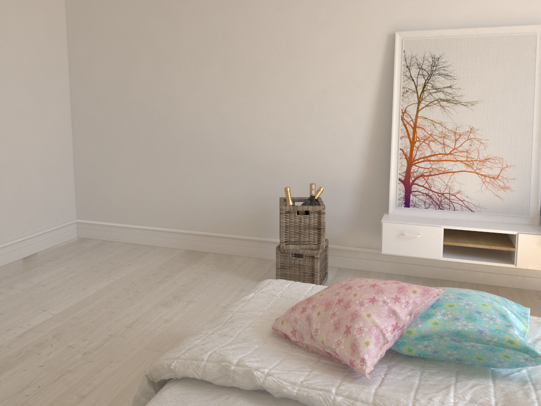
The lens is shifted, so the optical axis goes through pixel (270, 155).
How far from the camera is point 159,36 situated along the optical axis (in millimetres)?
3576

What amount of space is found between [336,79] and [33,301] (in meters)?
2.34

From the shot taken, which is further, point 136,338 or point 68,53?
point 68,53

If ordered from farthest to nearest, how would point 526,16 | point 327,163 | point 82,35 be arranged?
point 82,35, point 327,163, point 526,16

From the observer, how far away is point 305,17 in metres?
3.19

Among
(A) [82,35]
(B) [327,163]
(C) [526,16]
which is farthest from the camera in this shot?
(A) [82,35]

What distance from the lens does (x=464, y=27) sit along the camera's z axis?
2869 mm

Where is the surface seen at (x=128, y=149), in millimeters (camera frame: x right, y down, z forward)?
(-1156, -50, 3786)

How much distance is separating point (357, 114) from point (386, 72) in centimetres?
33

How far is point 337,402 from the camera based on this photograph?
39.5 inches

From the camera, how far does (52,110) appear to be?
12.3 ft

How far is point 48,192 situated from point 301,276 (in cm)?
219

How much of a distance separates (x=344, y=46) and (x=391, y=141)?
72 cm

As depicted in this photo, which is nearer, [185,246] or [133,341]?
[133,341]

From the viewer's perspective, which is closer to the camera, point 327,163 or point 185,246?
point 327,163

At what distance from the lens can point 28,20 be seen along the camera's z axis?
3488mm

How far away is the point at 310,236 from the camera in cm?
285

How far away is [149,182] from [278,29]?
1581 millimetres

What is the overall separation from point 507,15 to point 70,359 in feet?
9.84

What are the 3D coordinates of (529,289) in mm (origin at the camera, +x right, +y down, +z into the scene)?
(1608, 832, 2899)

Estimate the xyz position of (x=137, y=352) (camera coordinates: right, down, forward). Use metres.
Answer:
(-0.62, 0.92, 2.18)

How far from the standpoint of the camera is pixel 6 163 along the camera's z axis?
3.35 m

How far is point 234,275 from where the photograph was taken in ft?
10.3
